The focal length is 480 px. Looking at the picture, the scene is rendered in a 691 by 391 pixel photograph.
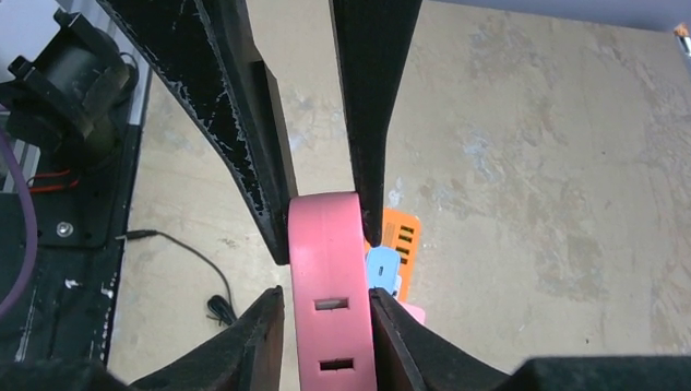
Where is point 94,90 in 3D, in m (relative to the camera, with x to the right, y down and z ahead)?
(-0.183, -0.077, 0.341)

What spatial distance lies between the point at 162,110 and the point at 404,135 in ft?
0.850

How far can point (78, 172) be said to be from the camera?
0.425 m

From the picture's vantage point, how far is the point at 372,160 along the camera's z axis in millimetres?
108

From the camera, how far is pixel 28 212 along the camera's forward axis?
339 millimetres

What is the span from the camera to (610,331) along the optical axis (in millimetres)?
483

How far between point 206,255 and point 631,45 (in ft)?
2.085

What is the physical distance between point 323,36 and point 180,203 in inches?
10.37

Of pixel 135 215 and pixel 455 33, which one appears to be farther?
pixel 455 33

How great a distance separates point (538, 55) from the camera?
627mm

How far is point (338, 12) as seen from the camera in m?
0.084

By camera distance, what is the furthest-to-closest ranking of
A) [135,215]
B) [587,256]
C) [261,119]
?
1. [587,256]
2. [135,215]
3. [261,119]

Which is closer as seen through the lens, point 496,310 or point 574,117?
point 496,310

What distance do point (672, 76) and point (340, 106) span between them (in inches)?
18.87

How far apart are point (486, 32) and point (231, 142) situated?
59.9cm

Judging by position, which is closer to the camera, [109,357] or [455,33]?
[109,357]

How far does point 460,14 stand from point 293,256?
0.600m

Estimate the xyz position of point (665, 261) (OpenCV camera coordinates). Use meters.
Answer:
(0.357, 0.074, 0.533)

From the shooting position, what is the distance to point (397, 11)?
0.276 feet

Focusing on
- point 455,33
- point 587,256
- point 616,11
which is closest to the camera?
point 587,256

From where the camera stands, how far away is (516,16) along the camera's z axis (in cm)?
64.8

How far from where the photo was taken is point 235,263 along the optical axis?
1.426ft

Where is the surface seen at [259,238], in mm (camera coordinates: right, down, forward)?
(-82, 41, 449)
